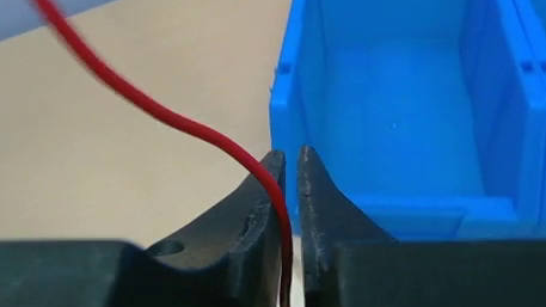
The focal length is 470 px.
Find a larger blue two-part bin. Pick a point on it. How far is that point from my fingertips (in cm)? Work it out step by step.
Where the fingertips would meet: pixel (291, 158), depth ≈ 14.9 cm
Larger blue two-part bin: pixel (408, 79), depth ≈ 42.1 cm
Ahead = object depth − fingertip depth = 42.1 − 14.9 = 27.2 cm
Right of the fingertips ≈ 9.4 cm
Down from the fingertips ≈ -3.6 cm
Straight-line distance = √(ahead² + right² + down²) = √(27.2² + 9.4² + (-3.6)²) = 29.0 cm
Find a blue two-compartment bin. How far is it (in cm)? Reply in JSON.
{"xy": [485, 81], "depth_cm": 34.0}
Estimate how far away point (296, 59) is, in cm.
29.3
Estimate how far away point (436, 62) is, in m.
0.432
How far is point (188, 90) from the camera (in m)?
0.443
